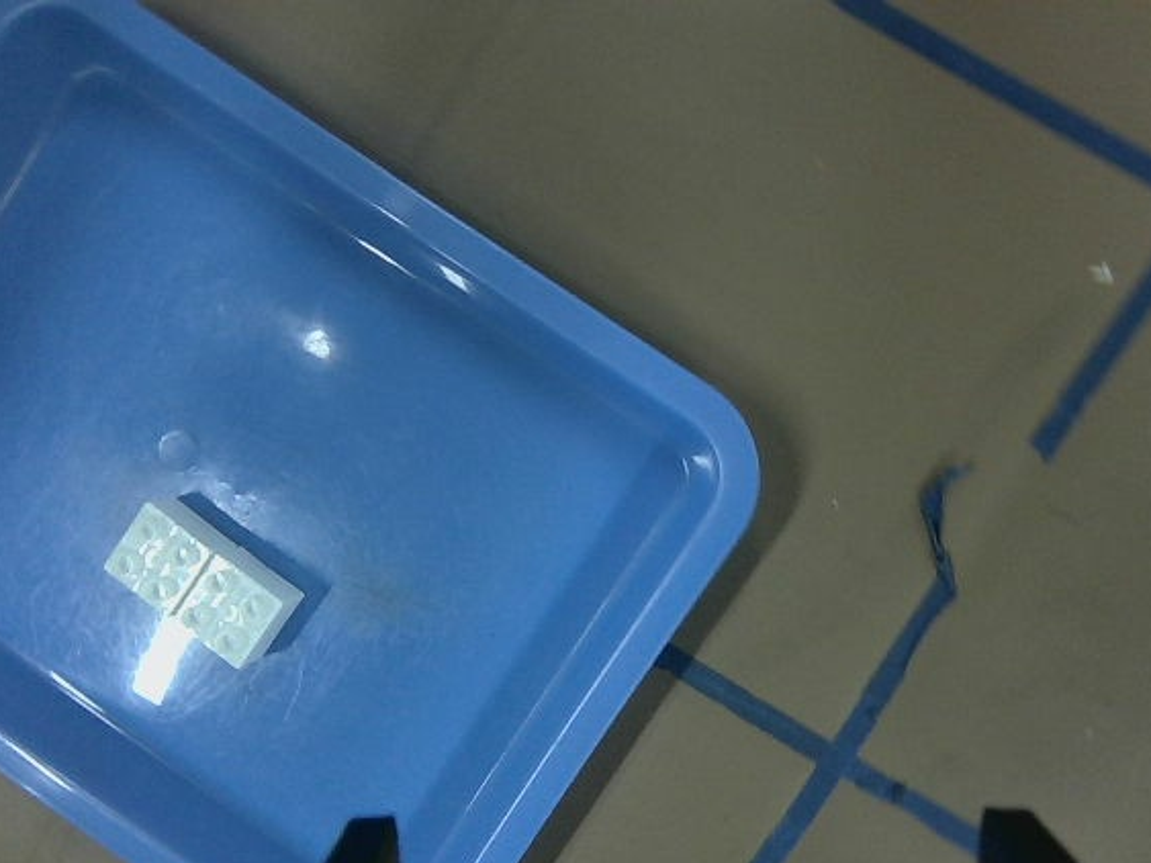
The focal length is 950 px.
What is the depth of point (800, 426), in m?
0.35
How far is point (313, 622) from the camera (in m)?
0.37
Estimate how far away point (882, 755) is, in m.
0.35
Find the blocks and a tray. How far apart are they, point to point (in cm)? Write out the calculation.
Blocks: pixel (207, 585), depth: about 35.3 cm
Tray: pixel (469, 410), depth: about 35.8 cm
Gap in the image plane: about 11.7 cm
Depth gap = 35.8 - 35.3 = 0.5 cm
Straight-line distance = sqrt(gap in the image plane^2 + depth gap^2) = sqrt(11.7^2 + 0.5^2) = 11.7 cm
